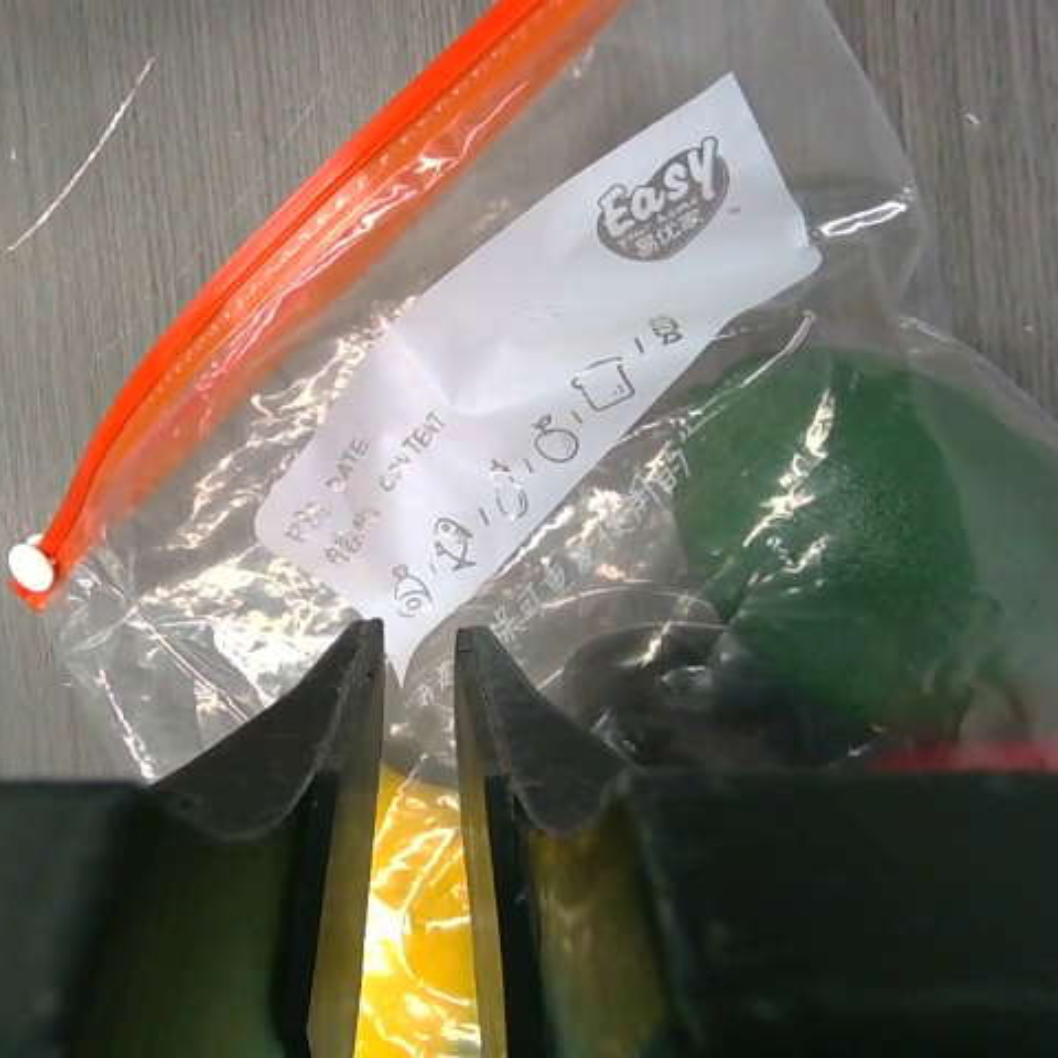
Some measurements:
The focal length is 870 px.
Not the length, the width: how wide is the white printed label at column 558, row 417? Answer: 4.7 cm
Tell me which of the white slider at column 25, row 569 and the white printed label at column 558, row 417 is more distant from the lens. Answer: The white slider
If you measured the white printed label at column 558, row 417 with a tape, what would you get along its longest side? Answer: 12.8 cm
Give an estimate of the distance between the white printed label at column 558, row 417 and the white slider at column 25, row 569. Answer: 17.6 cm
